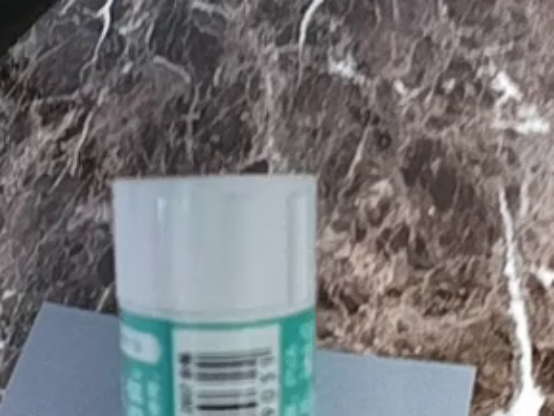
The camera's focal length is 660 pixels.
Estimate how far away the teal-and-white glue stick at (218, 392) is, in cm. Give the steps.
True size ≈ 2.0 cm
Endpoints: (123, 392), (311, 392)
Size in pixels = 311 − 123 = 188 px
Depth = focal length × true size / size in pixels = 660 × 2.0 / 188 = 7.0 cm
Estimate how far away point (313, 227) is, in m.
0.069
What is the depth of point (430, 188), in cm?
29.0
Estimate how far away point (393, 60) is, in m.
0.344
